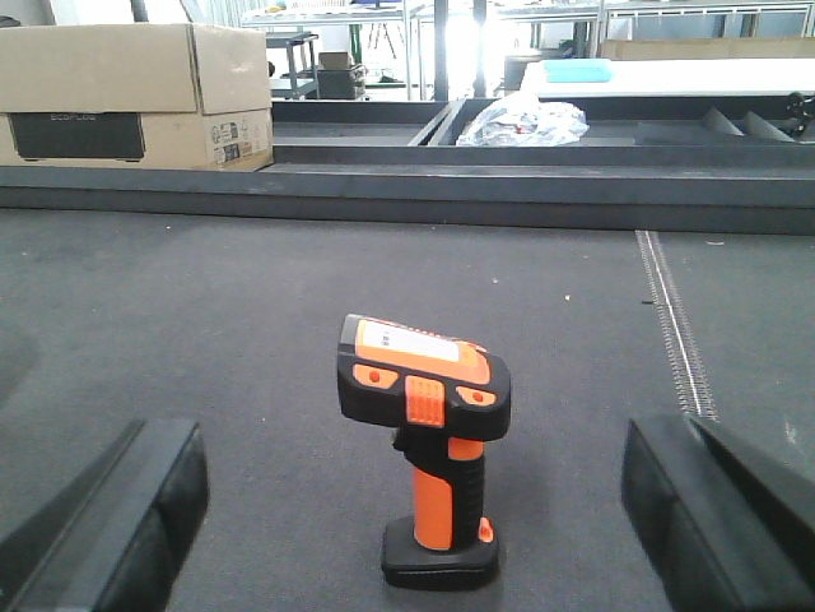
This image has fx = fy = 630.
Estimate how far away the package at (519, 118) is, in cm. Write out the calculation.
Physical size ≈ 29.2 cm
Endpoints: (475, 118), (585, 118)
Size in pixels = 585 - 475 = 110 px
Depth = focal length × physical size / size in pixels = 630 × 29.2 / 110 = 167.2 cm
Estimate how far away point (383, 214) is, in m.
0.997
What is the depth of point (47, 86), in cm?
106.0
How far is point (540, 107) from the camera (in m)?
1.704
